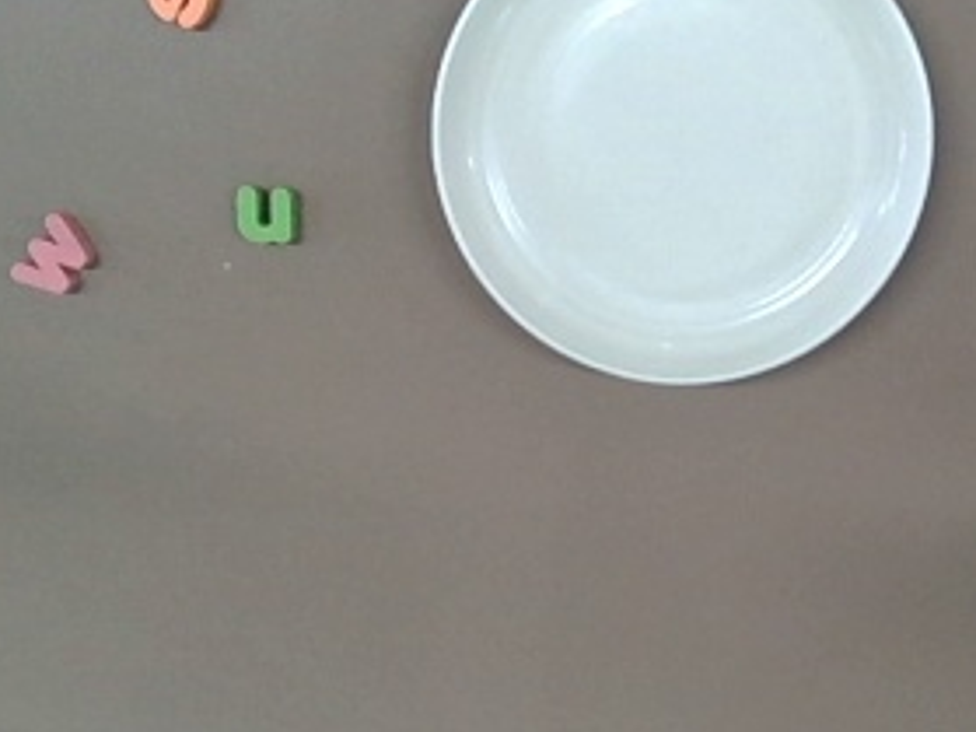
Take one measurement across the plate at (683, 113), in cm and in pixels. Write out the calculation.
Actual size ≈ 19.8 cm
Opposite edges: (435, 134), (932, 134)
Size in the image = 932 - 435 = 497 px
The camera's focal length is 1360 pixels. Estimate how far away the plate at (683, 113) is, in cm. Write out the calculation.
Distance = focal length · actual size / size in the image = 1360 · 19.8 / 497 = 54.2 cm
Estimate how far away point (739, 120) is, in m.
0.554
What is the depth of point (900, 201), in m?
0.545
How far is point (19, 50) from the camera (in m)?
0.567
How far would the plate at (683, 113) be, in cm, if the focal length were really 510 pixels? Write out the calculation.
Distance = focal length · actual size / size in the image = 510 · 19.8 / 497 = 20.3 cm
